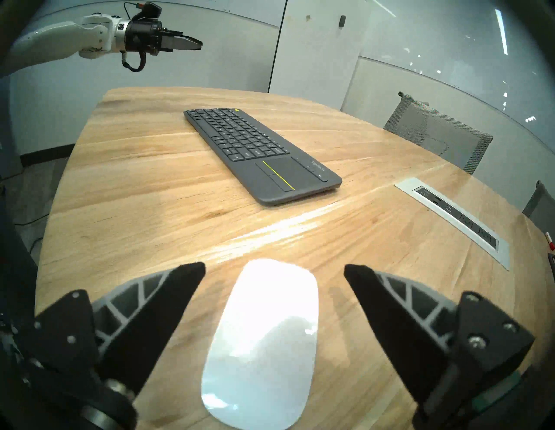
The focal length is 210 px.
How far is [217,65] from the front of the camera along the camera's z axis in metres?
1.828

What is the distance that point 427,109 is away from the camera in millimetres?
856

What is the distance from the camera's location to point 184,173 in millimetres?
261

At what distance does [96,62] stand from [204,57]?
907 mm

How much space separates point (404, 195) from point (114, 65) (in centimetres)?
209.0

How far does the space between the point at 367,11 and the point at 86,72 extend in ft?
9.519

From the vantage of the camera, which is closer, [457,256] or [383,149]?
[457,256]

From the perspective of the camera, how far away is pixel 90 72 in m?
1.256

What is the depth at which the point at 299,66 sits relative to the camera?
80.47 inches

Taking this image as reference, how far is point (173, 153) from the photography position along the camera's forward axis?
11.65 inches

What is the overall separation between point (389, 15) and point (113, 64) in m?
3.036

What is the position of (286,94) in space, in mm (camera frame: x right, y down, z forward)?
(124, -1229, 2170)

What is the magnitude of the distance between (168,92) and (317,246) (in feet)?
2.298

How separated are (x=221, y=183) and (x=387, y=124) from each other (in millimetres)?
1026

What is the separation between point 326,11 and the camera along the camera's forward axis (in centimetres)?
176.6

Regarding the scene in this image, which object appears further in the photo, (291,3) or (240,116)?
(291,3)

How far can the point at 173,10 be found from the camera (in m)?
1.332

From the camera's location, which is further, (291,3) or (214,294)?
(291,3)

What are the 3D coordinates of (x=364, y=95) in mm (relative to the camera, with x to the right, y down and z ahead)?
(1206, -1527, 2651)

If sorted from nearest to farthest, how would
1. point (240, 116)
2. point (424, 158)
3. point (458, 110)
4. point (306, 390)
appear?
point (306, 390)
point (240, 116)
point (424, 158)
point (458, 110)

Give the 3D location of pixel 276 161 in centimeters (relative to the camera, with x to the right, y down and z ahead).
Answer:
(0.3, -7.2, 30.8)

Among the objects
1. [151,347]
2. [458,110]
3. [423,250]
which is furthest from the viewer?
[458,110]

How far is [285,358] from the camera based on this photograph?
0.378 feet
